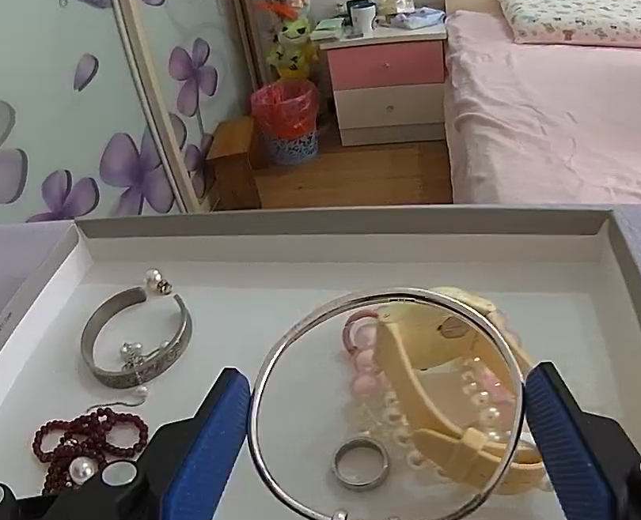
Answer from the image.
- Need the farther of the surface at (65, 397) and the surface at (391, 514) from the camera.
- the surface at (65, 397)
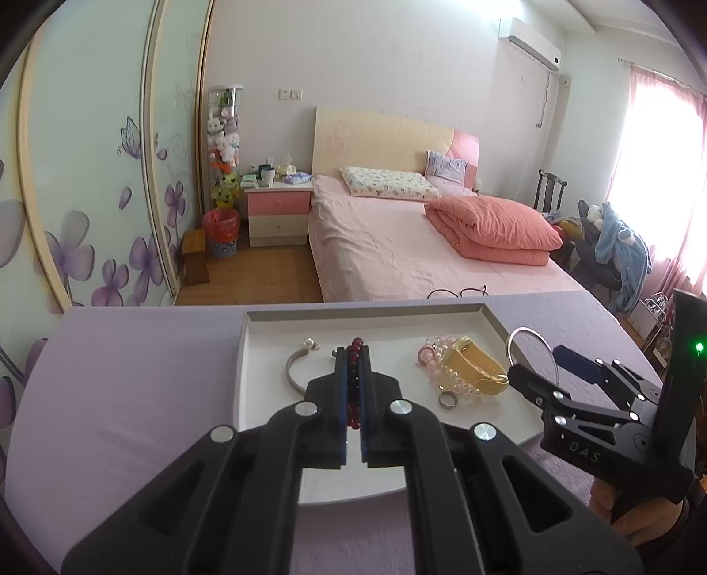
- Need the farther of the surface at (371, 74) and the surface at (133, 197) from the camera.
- the surface at (371, 74)
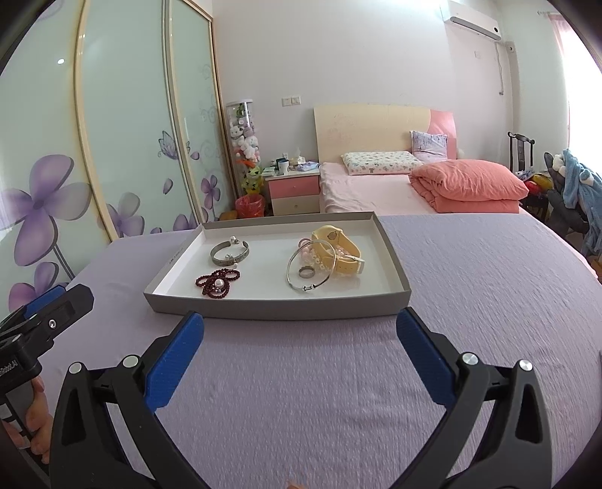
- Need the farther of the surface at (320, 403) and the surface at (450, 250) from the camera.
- the surface at (450, 250)
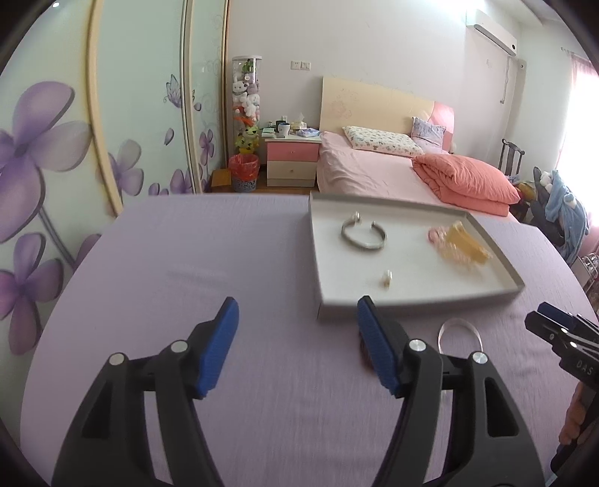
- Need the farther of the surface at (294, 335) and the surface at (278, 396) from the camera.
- the surface at (294, 335)
